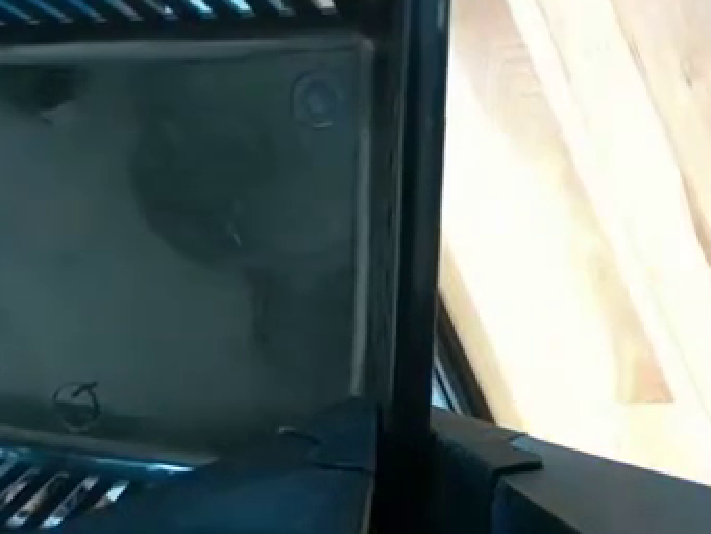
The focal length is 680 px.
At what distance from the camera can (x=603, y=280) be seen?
0.320 meters

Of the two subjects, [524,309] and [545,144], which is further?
[524,309]

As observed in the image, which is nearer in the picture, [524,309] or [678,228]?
[678,228]

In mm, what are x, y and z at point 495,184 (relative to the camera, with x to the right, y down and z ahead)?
(72, -42, 361)

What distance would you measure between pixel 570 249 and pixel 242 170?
0.193 metres

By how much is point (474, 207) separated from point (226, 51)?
0.718 feet

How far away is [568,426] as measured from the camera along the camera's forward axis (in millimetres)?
377

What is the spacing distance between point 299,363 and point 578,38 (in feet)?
0.609

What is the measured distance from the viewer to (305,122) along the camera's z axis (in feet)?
0.616

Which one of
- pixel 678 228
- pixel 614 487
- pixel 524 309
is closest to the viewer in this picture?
pixel 614 487

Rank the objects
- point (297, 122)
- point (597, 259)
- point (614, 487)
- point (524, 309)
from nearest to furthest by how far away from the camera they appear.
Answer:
point (614, 487)
point (297, 122)
point (597, 259)
point (524, 309)

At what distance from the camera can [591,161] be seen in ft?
0.990

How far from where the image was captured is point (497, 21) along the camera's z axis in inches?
12.60

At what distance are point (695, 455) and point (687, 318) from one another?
0.228ft

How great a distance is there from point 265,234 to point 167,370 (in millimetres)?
51

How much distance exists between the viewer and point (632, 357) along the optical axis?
1.048 ft

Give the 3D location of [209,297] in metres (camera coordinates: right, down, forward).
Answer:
(-0.043, 0.009, 0.197)

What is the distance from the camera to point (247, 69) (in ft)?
0.618

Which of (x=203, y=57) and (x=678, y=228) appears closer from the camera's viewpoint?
(x=203, y=57)

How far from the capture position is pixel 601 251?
0.314 m

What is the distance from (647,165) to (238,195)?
0.172m

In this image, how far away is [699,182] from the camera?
0.856 ft

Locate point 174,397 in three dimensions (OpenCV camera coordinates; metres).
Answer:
(-0.055, 0.039, 0.198)
